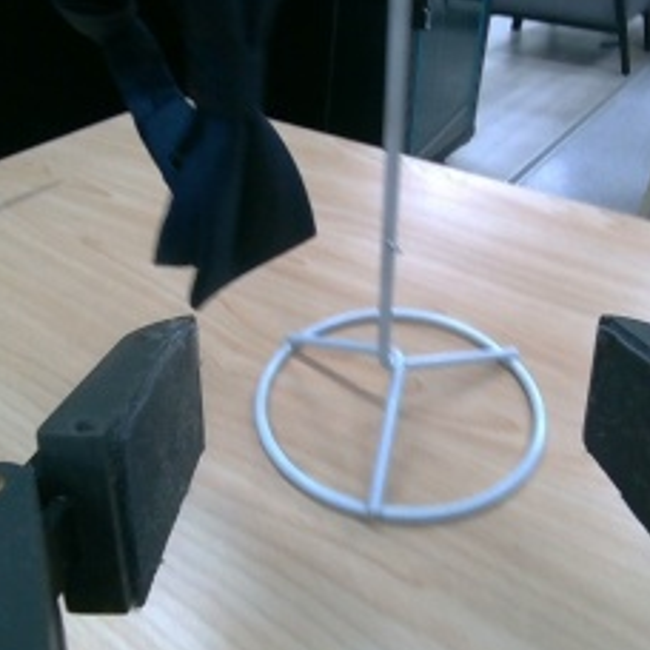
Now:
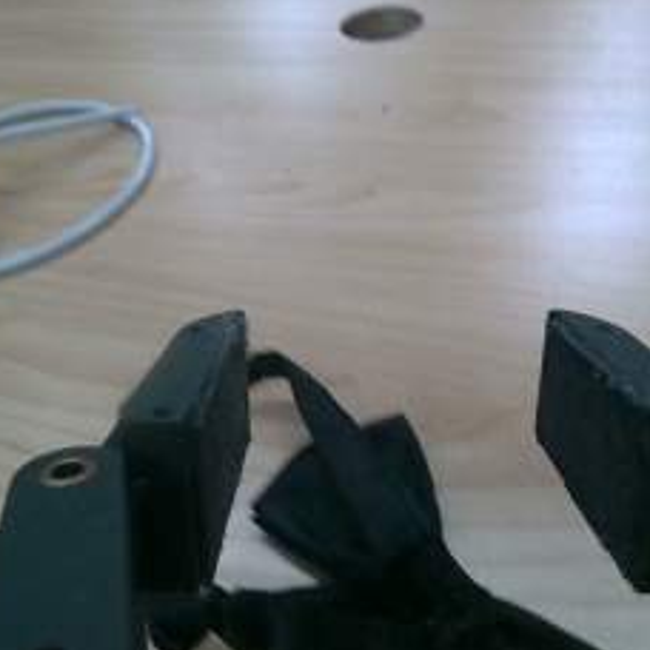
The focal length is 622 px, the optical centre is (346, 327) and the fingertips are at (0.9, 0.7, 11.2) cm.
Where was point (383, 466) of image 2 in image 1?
out of view
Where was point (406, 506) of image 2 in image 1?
out of view
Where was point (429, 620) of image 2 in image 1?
out of view
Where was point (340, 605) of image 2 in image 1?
out of view
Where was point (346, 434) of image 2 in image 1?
out of view
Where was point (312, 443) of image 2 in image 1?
out of view
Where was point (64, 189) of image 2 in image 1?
[453, 426]
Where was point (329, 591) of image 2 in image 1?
out of view
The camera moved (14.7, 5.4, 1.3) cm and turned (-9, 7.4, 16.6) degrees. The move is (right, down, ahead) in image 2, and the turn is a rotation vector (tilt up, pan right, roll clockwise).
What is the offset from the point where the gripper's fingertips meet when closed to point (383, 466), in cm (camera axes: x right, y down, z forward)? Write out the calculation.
Match in image 1: out of view, so can't triangulate
Depth by eye ≈ 15.6 cm
Right of the camera = (x - centre x) * depth / focal length = (383 - 346) * 15.6 / 622 = 0.9 cm
Down from the camera = (y - centre y) * depth / focal length = (466 - 327) * 15.6 / 622 = 3.5 cm
From the fingertips = (right, down, depth) - fingertips = (0.9, 3.5, 15.6) - (0.9, 0.7, 11.2) = (0.0, 2.8, 4.4) cm
Between the fingers? no
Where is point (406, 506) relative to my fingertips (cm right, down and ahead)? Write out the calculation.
Match in image 1: out of view, so can't triangulate
Depth by eye ≈ 14.7 cm
Right of the camera = (x - centre x) * depth / focal length = (406 - 346) * 14.7 / 622 = 1.4 cm
Down from the camera = (y - centre y) * depth / focal length = (506 - 327) * 14.7 / 622 = 4.2 cm
From the fingertips = (right, down, depth) - fingertips = (1.4, 4.2, 14.7) - (0.9, 0.7, 11.2) = (0.5, 3.5, 3.5) cm
Between the fingers? no
